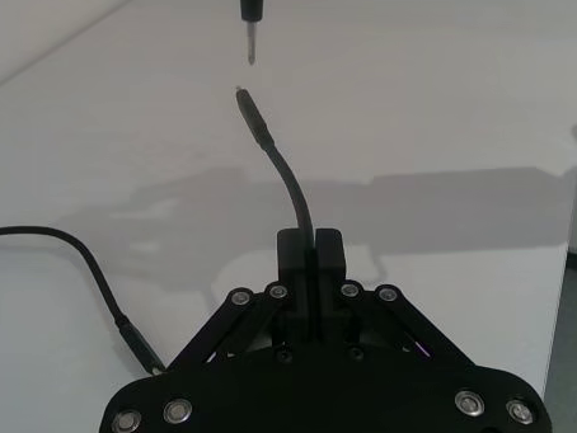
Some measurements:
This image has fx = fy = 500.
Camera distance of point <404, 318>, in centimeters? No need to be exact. 14 centimetres
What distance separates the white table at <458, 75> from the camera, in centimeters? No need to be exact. 41 centimetres
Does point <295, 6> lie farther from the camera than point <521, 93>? yes
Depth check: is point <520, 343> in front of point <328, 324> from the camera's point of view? no
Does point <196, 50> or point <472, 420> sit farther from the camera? point <196, 50>
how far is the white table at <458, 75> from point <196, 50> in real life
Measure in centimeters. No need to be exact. 27 centimetres
